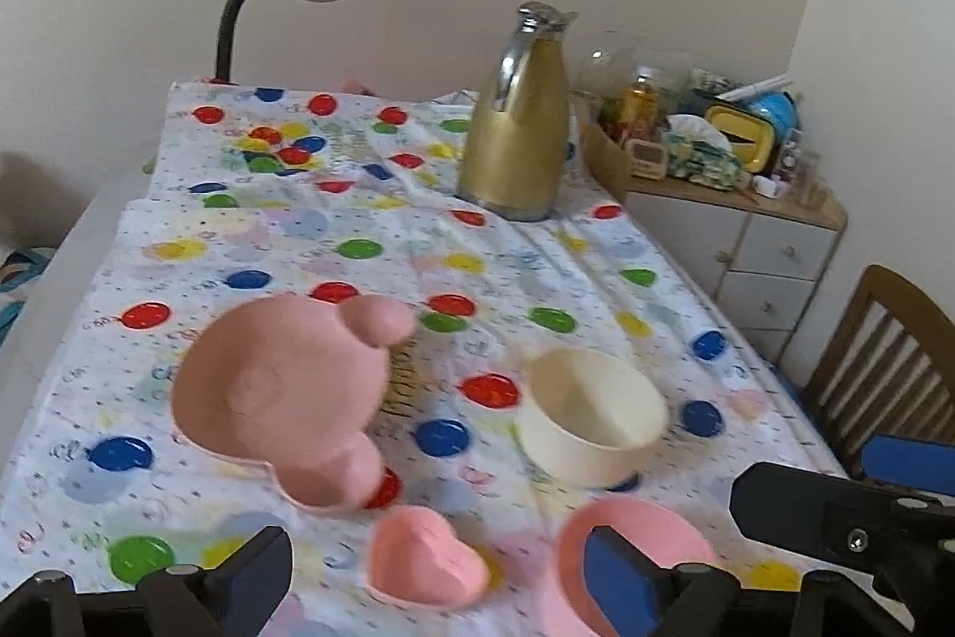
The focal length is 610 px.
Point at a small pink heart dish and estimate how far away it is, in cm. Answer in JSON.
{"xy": [426, 570], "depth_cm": 37.2}
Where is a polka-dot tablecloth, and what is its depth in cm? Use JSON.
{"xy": [317, 233], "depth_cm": 67.4}
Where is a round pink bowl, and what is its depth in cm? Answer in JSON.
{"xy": [672, 536], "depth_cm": 36.6}
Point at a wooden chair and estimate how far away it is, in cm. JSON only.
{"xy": [892, 355], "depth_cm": 97.7}
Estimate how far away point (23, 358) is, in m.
0.452
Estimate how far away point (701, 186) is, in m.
1.008
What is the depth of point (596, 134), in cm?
98.5
